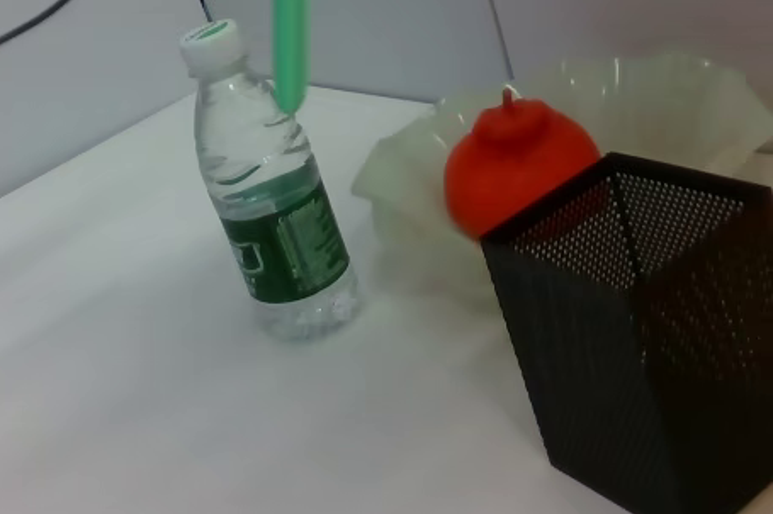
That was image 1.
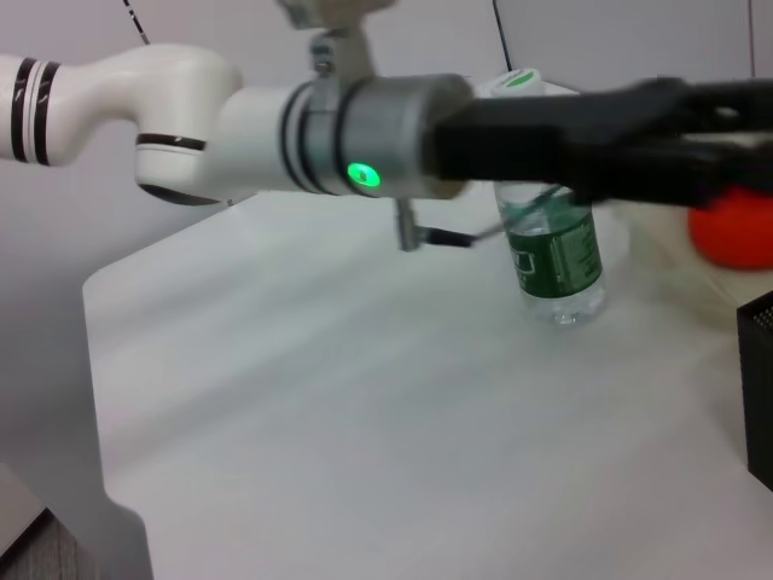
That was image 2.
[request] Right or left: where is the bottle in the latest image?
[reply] right
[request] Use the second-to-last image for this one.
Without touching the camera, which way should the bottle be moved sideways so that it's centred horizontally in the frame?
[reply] right
